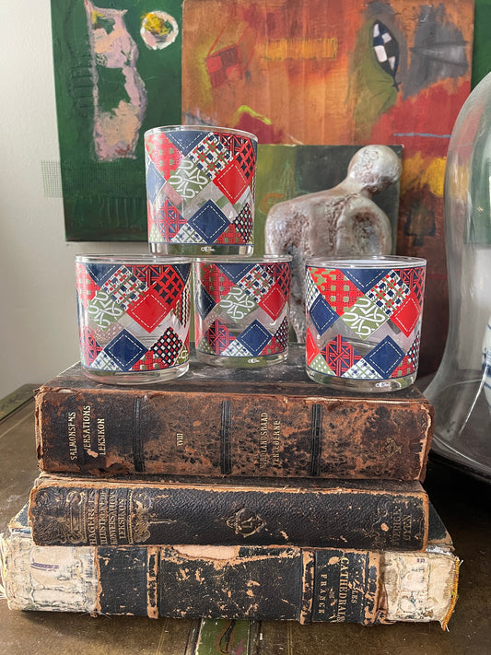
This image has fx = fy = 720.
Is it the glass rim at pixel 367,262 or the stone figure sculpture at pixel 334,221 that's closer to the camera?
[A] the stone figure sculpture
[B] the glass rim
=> [B] the glass rim
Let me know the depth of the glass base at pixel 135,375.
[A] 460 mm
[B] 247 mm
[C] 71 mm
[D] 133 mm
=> [A] 460 mm
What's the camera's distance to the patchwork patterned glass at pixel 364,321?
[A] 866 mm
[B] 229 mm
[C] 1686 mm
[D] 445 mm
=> [D] 445 mm
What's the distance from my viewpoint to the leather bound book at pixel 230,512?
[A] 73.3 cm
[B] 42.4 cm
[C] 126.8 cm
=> [B] 42.4 cm
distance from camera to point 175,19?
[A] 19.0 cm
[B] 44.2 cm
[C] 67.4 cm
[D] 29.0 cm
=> [C] 67.4 cm
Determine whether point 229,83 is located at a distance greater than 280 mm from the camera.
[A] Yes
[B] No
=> [A] Yes
